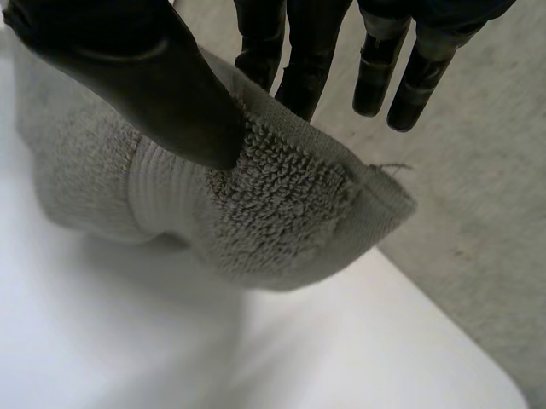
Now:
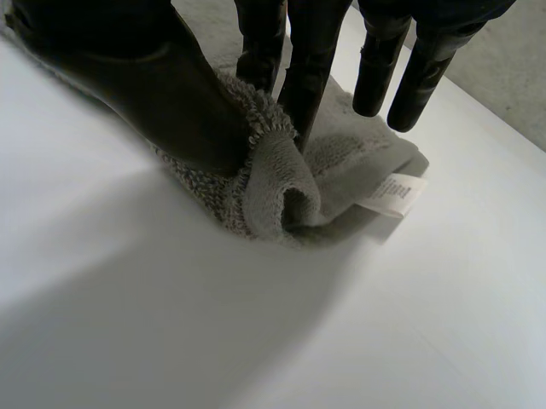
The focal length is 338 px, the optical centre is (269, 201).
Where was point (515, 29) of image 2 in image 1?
[419, 221]
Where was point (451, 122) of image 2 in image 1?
[368, 298]
